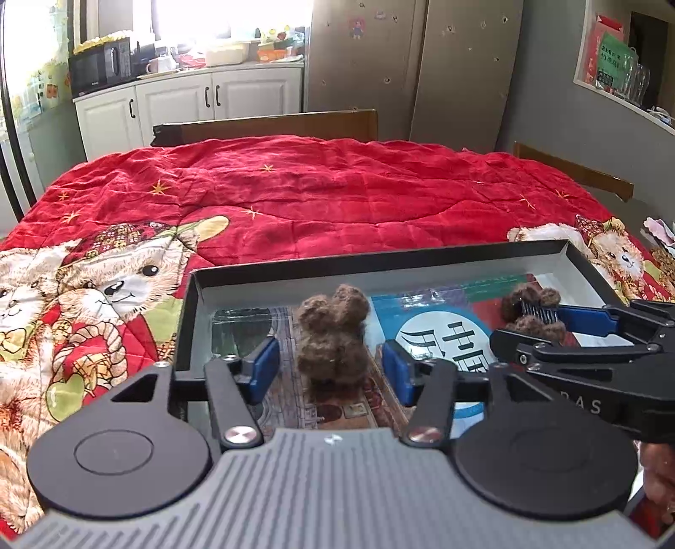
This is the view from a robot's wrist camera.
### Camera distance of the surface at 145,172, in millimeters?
Around 335 millimeters

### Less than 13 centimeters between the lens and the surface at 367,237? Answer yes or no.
No

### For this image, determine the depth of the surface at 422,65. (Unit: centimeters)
Around 103.7 centimeters

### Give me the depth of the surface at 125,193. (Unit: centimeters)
Around 30.3 centimeters

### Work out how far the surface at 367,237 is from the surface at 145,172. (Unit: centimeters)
Around 29.2 centimeters

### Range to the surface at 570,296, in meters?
Around 0.231 meters

